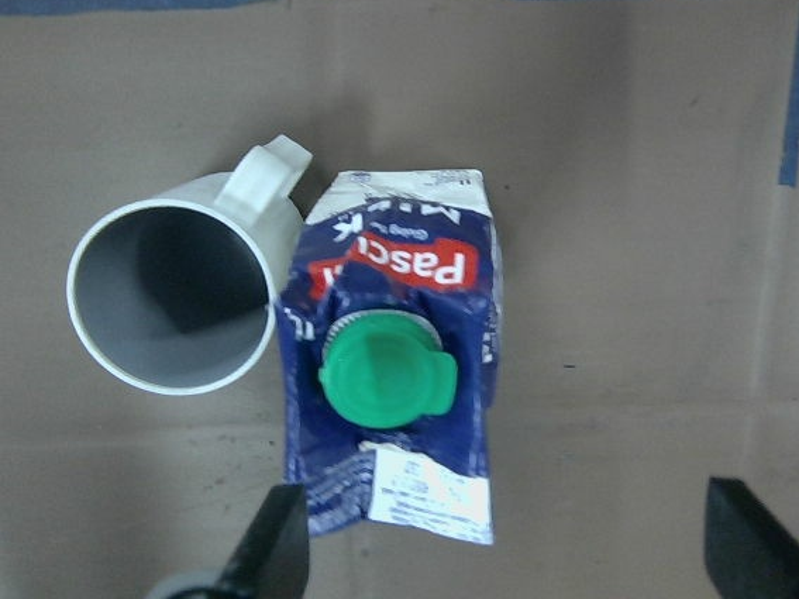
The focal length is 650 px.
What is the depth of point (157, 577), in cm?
41.0
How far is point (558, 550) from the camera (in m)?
0.418
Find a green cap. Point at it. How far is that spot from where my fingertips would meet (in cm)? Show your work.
Where the fingertips would meet: pixel (502, 498), depth ~ 16.0 cm
Green cap: pixel (386, 374), depth ~ 17.0 cm
Ahead = object depth - fingertip depth = 17.0 - 16.0 = 1.0 cm
Right of the fingertips ~ -2.9 cm
Down from the fingertips ~ -2.9 cm
Total distance = sqrt(ahead**2 + right**2 + down**2) = sqrt(1.0**2 + (-2.9)**2 + (-2.9)**2) = 4.2 cm
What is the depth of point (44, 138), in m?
0.327
